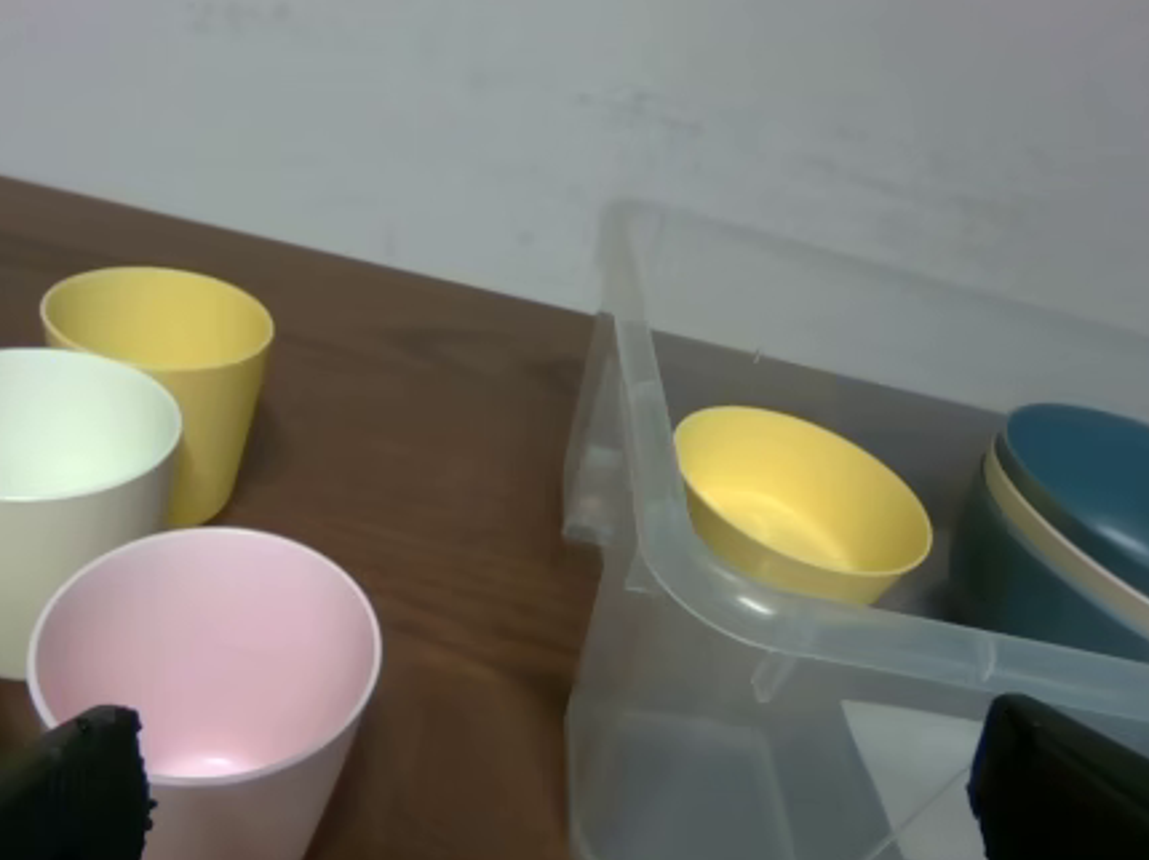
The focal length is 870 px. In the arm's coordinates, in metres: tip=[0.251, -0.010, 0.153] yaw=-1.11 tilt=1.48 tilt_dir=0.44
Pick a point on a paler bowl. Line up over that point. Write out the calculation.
Paler bowl: at (1072, 578)
Where the gripper would land: below the picture
Gap right in the picture ≈ 0.232 m
Gap up in the picture ≈ 0.190 m
Picture right, in the arm's axes = (cos(yaw), sin(yaw)) = (cos(-1.11), sin(-1.11)) = (0.445, -0.896)
Picture up, in the arm's axes = (-sin(yaw), cos(yaw)) = (0.896, 0.445)
Move = gap right * picture right + gap up * picture up = 0.232 * (0.445, -0.896) + 0.190 * (0.896, 0.445) = (0.273, -0.123) m
Goal = tip + move = (0.251, -0.010) + (0.273, -0.123) = (0.524, -0.133) m
Distance to move = sqrt(0.273^2 + (-0.123)^2) = 0.299 m
Lined up already (within 0.02 m)? 0.299 >= 0.02, so no
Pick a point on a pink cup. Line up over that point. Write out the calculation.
Pink cup: at (204, 679)
Where the gripper would land: below the picture
Gap right in the picture ≈ -0.062 m
Gap up in the picture ≈ 0.109 m
Picture right, in the arm's axes = (cos(yaw), sin(yaw)) = (cos(-1.11), sin(-1.11)) = (0.445, -0.896)
Picture up, in the arm's axes = (-sin(yaw), cos(yaw)) = (0.896, 0.445)
Move = gap right * picture right + gap up * picture up = -0.062 * (0.445, -0.896) + 0.109 * (0.896, 0.445) = (0.070, 0.104) m
Goal = tip + move = (0.251, -0.010) + (0.070, 0.104) = (0.321, 0.094) m
Distance to move = sqrt(0.070^2 + 0.104^2) = 0.125 m
Lined up already (within 0.02 m)? 0.125 >= 0.02, so no
